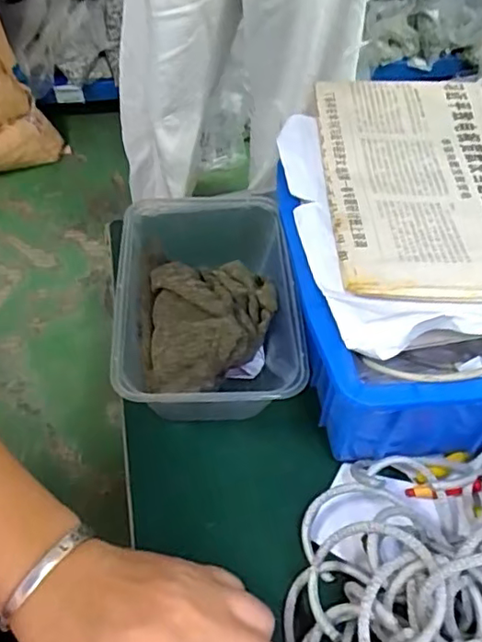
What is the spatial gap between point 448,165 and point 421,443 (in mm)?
178

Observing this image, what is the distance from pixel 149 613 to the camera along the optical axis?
0.243 metres

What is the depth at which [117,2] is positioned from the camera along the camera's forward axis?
171.9cm

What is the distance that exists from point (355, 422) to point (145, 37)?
0.976 metres

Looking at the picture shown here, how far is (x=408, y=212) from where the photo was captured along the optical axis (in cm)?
35.3

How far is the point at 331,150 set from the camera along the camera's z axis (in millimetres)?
378

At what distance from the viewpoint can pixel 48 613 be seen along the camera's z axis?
24.6 cm

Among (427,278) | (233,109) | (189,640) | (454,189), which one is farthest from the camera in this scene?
(233,109)

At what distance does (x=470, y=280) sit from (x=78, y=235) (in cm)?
131.5

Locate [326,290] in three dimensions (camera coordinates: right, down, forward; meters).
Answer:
(0.045, -0.017, 0.312)

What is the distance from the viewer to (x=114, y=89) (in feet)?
5.840

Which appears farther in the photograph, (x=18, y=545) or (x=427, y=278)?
(x=427, y=278)

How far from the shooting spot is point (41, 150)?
165.2 centimetres

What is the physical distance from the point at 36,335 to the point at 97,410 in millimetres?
291

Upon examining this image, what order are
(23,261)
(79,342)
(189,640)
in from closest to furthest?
(189,640) < (79,342) < (23,261)

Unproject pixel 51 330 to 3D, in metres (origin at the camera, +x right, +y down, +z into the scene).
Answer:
(-0.430, 0.022, 1.286)

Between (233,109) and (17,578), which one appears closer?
(17,578)

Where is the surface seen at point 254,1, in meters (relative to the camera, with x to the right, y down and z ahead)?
(0.022, -0.537, 0.962)

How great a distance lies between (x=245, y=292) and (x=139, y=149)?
104.4 cm

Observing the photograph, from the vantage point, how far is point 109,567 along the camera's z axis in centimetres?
26.4

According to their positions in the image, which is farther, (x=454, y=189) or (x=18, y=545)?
(x=454, y=189)

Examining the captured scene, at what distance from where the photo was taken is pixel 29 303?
1348 mm

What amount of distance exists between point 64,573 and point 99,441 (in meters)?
0.880
